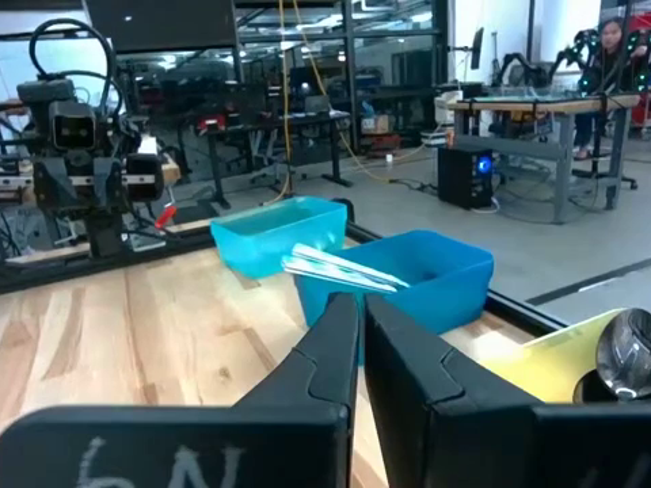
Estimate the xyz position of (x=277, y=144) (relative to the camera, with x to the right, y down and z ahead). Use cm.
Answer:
(-53.7, -111.1, 491.7)

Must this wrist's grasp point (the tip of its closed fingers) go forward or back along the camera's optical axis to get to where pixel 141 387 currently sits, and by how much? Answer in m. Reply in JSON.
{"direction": "forward", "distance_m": 0.277}

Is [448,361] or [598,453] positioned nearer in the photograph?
[598,453]

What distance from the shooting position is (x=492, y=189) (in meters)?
3.751

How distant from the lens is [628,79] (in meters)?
3.103

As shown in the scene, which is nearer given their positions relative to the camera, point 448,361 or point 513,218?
point 448,361

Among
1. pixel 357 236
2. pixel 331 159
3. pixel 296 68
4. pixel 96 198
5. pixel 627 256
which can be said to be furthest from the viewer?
pixel 331 159

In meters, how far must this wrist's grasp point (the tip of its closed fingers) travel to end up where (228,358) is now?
0.340

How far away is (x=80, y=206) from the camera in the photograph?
1.628 ft

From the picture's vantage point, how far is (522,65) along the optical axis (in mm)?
3505

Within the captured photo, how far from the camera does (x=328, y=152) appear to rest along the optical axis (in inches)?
204.72

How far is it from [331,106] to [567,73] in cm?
235.9

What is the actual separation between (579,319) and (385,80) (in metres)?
3.819

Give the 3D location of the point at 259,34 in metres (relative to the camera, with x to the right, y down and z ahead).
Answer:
(-0.666, -2.120, 4.431)

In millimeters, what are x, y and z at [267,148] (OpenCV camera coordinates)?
(-629, -1043, 4811)

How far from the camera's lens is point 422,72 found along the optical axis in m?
5.114

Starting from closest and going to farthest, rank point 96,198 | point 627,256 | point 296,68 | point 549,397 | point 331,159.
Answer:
point 549,397 < point 96,198 < point 627,256 < point 296,68 < point 331,159

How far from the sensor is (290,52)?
460.9 centimetres

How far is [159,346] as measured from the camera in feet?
1.464

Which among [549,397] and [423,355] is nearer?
[423,355]

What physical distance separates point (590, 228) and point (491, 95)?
4.279 feet

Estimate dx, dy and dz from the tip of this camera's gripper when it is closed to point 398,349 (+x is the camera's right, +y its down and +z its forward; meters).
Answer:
(0.002, 0.000, -0.035)

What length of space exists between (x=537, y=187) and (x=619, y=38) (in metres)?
1.250

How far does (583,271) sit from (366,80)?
340.7cm

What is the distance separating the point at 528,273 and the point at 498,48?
250.4 centimetres

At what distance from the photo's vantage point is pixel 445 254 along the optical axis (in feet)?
1.679

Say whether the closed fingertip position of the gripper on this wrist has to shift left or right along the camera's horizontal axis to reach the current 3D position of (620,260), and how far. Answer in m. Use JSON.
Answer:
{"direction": "right", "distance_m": 1.679}
